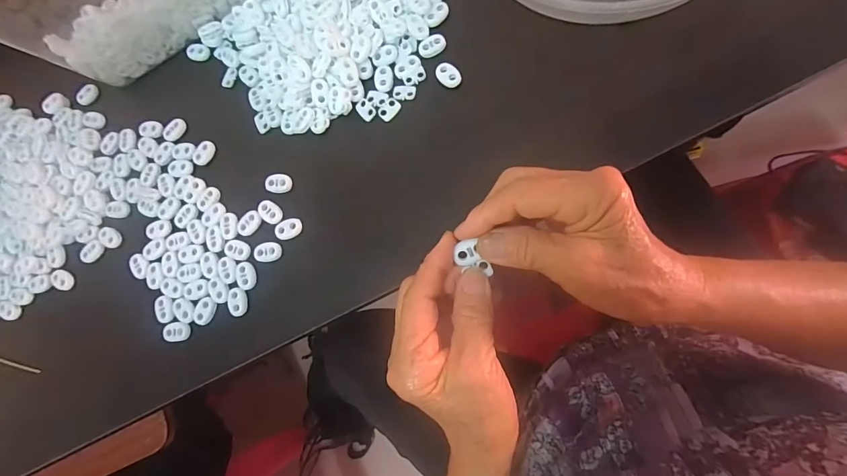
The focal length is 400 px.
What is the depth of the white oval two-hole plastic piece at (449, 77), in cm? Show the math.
Endpoints: (435, 75), (461, 75)
True size ≈ 2.0 cm
Size in the image = 461 - 435 = 26 px
Depth = focal length × true size / size in the image = 400 × 2.0 / 26 = 30.8 cm
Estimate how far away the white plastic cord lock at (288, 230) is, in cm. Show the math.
Endpoints: (274, 229), (302, 229)
True size ≈ 2.2 cm
Size in the image = 302 - 274 = 28 px
Depth = focal length × true size / size in the image = 400 × 2.2 / 28 = 31.4 cm
